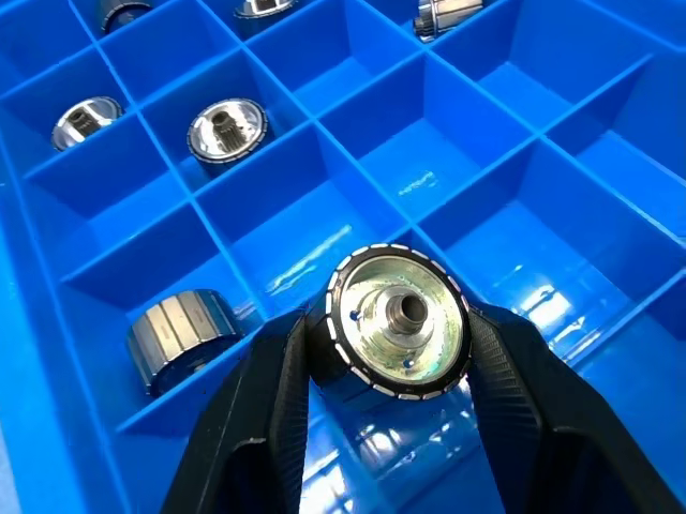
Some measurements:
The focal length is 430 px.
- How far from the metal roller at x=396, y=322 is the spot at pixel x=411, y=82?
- 4.7in
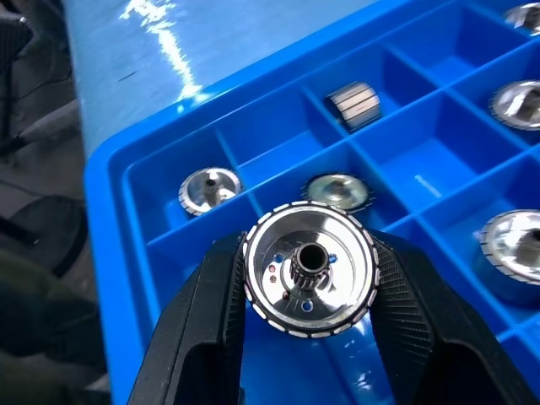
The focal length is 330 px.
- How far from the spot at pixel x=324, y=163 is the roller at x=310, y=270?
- 3.5in
